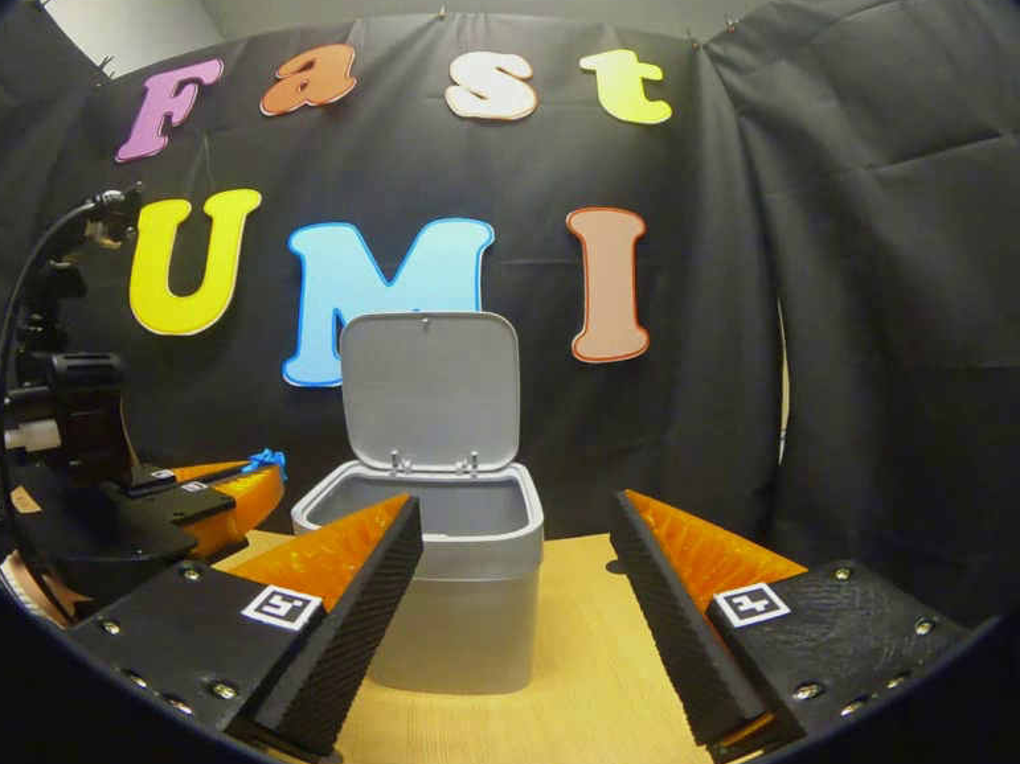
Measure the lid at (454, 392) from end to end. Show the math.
True span ~ 19.6 cm
Endpoints: (341, 392), (519, 392)
Span in pixels = 519 - 341 = 178 px
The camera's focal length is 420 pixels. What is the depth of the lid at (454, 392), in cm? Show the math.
Distance from the camera = focal length * true span / span in pixels = 420 * 19.6 / 178 = 46.2 cm
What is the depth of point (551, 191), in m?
0.722
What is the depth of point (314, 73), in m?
0.691
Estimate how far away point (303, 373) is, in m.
0.613
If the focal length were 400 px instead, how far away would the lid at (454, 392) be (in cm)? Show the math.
Distance from the camera = focal length * true span / span in pixels = 400 * 19.6 / 178 = 44.0 cm
